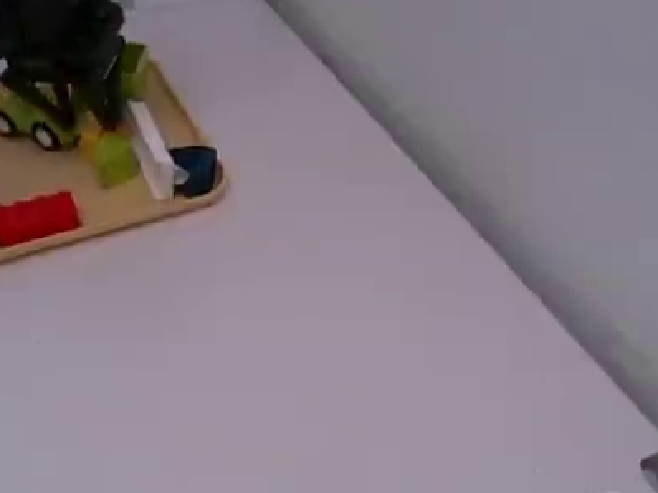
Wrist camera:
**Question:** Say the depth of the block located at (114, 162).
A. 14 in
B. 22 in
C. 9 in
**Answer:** B

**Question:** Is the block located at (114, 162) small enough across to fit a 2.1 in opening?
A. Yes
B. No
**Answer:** A

